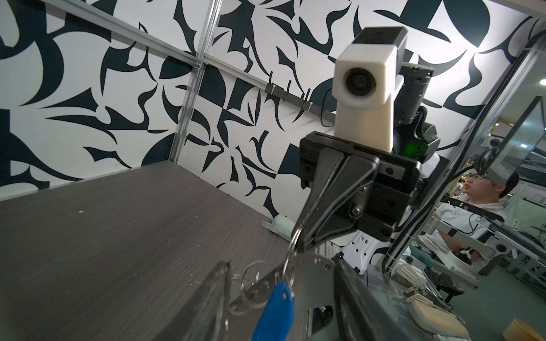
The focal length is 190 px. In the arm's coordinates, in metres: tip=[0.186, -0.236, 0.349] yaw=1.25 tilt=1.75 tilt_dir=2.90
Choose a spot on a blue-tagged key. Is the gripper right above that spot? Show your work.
Blue-tagged key: pixel (274, 313)
Going straight down, the gripper lands at: (263, 305)
Error right in the picture ≈ 0.007 m
Error up in the picture ≈ -0.002 m
Picture right, in the arm's axes = (cos(yaw), sin(yaw)) = (cos(1.25), sin(1.25)) = (0.315, 0.949)
Picture up, in the arm's axes = (-sin(yaw), cos(yaw)) = (-0.949, 0.315)
Move = error right * picture right + error up * picture up = 0.007 * (0.315, 0.949) + (-0.002) * (-0.949, 0.315) = (0.004, 0.006) m
Goal = tip + move = (0.186, -0.236) + (0.004, 0.006) = (0.190, -0.230) m
Distance to move = sqrt(0.004^2 + 0.006^2) = 0.007 m
Lined up (within 0.02 m)? 0.007 < 0.02, so yes
